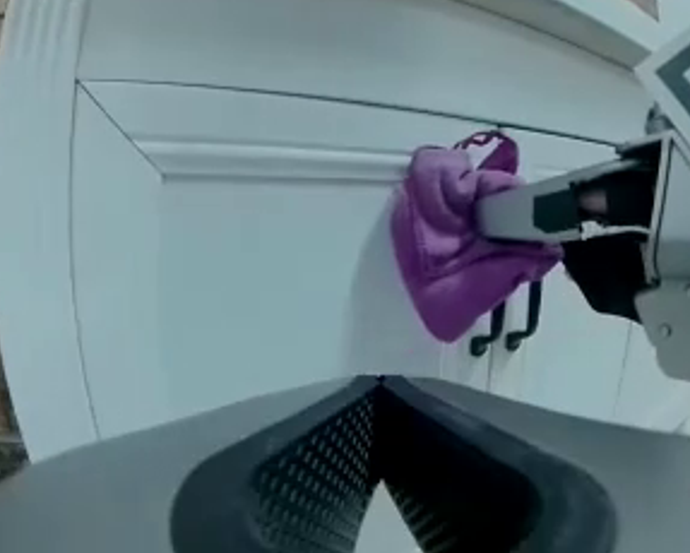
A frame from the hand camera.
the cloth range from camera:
8 in
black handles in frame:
YES
